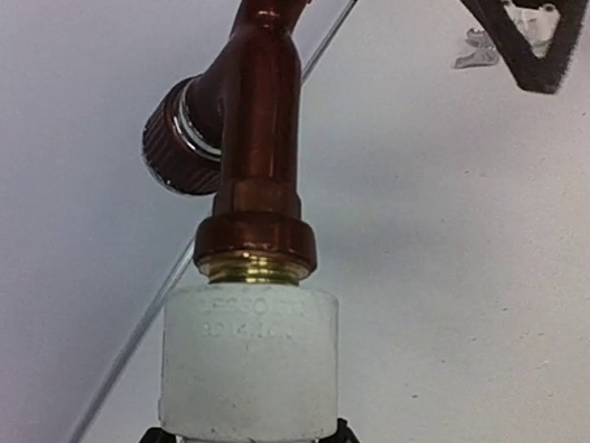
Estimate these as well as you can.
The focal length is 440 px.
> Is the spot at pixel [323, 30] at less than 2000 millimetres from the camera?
yes
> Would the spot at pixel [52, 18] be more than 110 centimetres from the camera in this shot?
no
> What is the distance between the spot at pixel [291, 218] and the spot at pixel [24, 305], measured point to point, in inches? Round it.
Around 22 inches, point to point.
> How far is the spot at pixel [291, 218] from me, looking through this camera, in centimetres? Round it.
About 9 centimetres from the camera.
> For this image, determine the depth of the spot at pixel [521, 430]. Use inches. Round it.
It's roughly 12 inches from the lens.
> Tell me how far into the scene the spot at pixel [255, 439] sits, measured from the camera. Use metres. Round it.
The camera is 0.07 metres from the spot at pixel [255, 439].
